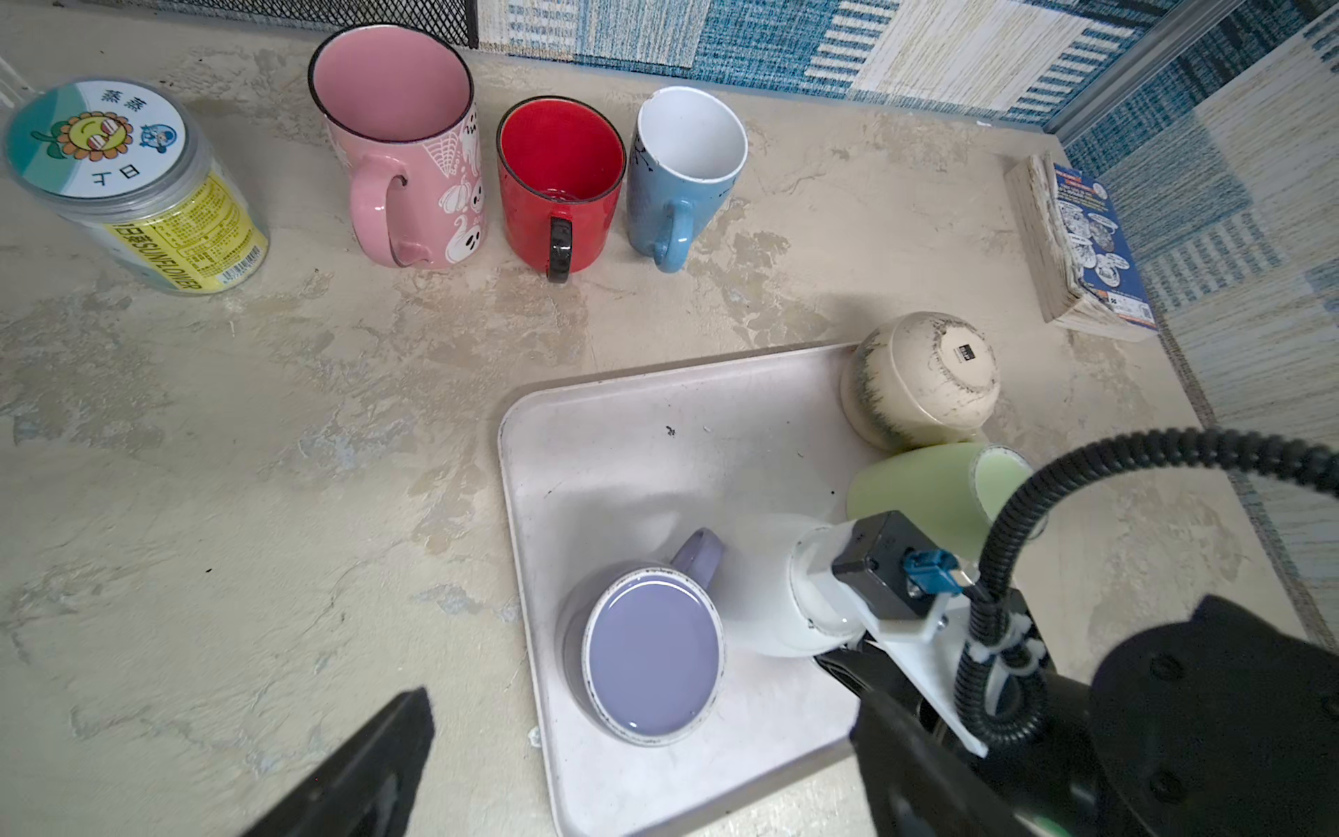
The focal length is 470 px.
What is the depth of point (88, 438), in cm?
27.7
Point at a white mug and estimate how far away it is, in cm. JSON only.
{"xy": [761, 601], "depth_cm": 24.6}
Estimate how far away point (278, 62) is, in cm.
39.2
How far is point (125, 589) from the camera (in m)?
0.26
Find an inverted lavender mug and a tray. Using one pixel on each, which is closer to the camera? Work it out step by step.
Inverted lavender mug: pixel (652, 655), depth ≈ 22.8 cm
Tray: pixel (652, 434), depth ≈ 35.7 cm
Compare the depths: 22.8 < 35.7
Closer to the camera: inverted lavender mug
